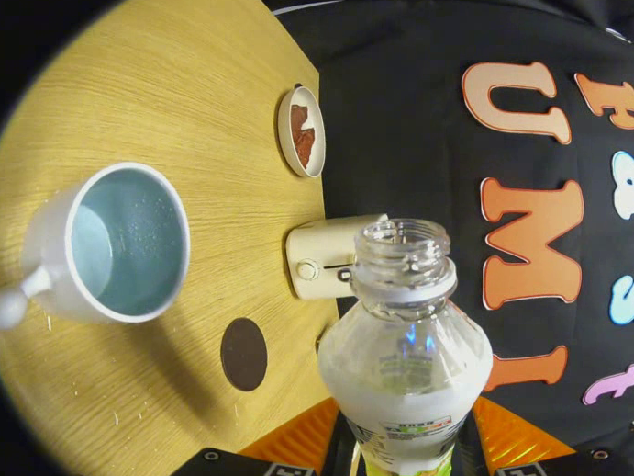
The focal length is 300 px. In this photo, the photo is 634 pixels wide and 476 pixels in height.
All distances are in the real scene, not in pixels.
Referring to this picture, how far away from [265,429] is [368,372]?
1.037ft

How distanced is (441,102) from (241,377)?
2.663ft

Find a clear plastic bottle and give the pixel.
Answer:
(405, 359)

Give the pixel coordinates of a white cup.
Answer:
(113,244)

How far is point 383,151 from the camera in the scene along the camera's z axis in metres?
0.73

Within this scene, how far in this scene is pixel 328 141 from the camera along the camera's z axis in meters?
0.77

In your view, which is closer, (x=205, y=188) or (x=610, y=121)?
(x=205, y=188)

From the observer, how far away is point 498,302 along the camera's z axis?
63.6cm

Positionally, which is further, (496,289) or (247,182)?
(496,289)

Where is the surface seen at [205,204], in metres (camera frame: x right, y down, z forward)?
(-0.127, -0.044, 0.323)

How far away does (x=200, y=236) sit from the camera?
0.31 metres

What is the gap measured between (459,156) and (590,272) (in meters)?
0.52

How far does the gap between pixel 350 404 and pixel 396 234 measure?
65 millimetres

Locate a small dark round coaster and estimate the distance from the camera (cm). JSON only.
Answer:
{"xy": [244, 354], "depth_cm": 32.4}

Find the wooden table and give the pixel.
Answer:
(180, 84)

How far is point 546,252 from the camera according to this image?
59.4 centimetres

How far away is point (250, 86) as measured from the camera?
43.2 cm

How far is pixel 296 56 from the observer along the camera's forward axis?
2.136 feet

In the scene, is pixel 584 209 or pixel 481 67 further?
pixel 481 67

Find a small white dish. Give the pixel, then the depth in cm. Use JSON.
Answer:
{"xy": [300, 131], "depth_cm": 58.6}

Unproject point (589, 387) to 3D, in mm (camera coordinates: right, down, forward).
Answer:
(830, 545, 540)

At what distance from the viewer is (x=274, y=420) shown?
0.32 m
